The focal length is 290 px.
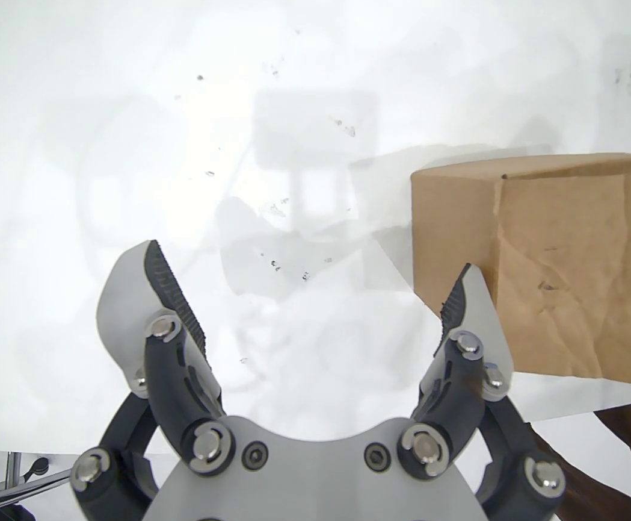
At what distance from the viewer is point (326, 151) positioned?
0.165 meters

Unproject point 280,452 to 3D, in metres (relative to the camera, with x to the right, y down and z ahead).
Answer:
(-0.007, 0.038, 0.057)

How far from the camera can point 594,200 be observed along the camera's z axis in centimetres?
9.3

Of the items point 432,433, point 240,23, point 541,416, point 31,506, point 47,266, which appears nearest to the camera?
point 432,433

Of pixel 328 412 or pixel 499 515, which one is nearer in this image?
pixel 499 515

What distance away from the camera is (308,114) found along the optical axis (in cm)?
15.7

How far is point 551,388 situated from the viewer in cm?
24.6

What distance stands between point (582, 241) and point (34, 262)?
0.278 m

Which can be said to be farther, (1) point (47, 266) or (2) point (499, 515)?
(1) point (47, 266)

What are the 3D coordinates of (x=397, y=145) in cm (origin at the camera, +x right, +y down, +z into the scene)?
(4.8, -6.7, 16.7)

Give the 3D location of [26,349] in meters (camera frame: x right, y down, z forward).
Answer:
(-0.201, 0.062, 0.187)

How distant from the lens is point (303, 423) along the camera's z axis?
0.754 ft

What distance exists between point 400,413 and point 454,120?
0.220 meters

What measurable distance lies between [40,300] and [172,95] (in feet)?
0.512

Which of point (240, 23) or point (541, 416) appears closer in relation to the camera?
point (240, 23)

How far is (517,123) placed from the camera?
16.9cm

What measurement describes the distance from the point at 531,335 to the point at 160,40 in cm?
22.1

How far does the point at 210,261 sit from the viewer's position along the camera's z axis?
179 mm

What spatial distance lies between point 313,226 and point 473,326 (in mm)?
110

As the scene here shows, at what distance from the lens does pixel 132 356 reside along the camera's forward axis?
0.248 feet

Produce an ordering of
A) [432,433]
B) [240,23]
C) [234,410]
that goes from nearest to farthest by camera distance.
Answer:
[432,433] → [240,23] → [234,410]

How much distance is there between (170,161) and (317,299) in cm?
12.2

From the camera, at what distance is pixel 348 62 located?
0.493ft
